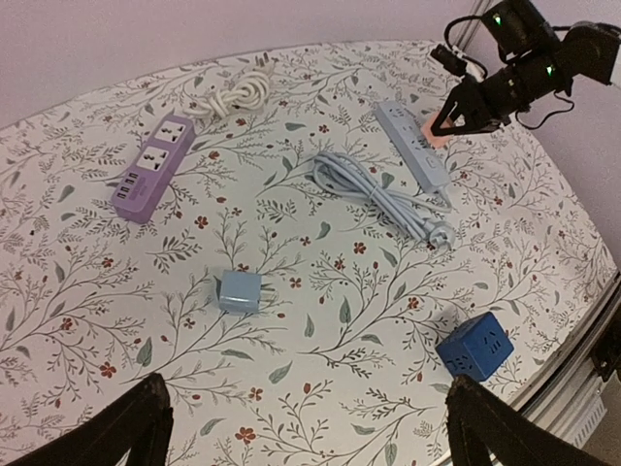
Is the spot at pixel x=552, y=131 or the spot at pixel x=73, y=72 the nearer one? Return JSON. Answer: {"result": "spot at pixel x=73, y=72"}
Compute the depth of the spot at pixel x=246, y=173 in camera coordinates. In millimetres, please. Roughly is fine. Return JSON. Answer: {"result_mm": 434}
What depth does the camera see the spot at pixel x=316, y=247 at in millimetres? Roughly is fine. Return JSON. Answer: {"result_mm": 401}
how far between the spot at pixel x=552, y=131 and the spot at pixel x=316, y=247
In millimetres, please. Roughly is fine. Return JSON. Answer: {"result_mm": 663}
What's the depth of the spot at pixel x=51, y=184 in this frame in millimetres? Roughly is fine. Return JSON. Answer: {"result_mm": 376}
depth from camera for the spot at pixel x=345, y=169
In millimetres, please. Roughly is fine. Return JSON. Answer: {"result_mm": 409}
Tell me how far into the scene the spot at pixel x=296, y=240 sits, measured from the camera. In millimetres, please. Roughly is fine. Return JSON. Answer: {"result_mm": 401}
